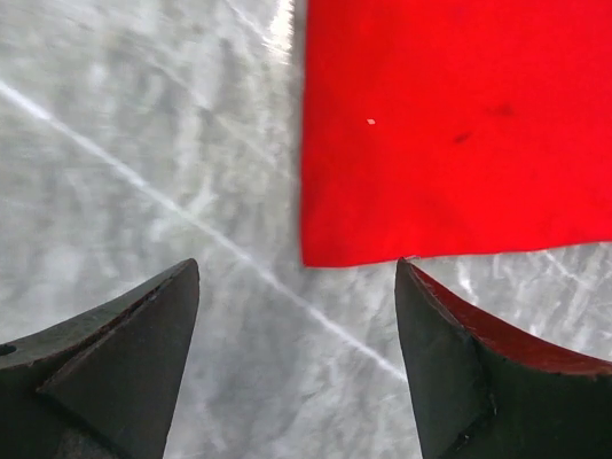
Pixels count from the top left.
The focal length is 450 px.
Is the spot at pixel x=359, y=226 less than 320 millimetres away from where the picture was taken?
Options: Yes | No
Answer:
Yes
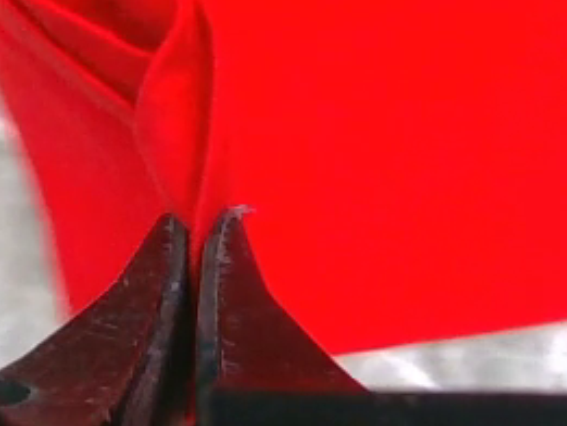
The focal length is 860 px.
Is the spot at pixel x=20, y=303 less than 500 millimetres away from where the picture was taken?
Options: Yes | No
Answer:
Yes
